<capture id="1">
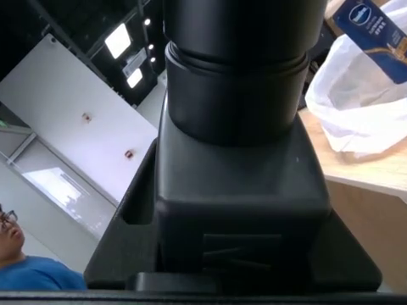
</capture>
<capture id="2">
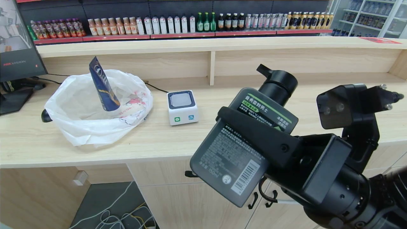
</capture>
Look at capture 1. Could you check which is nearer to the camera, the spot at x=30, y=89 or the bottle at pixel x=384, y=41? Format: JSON {"estimate": "bottle at pixel x=384, y=41"}
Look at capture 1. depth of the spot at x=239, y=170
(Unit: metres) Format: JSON {"estimate_m": 0.06}
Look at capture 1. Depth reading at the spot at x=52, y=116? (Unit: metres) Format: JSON {"estimate_m": 3.41}
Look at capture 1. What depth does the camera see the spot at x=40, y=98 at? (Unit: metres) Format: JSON {"estimate_m": 3.39}
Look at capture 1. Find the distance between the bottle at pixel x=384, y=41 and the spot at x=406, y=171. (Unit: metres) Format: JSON {"estimate_m": 0.23}
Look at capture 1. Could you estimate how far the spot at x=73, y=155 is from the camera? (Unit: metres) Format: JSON {"estimate_m": 3.46}
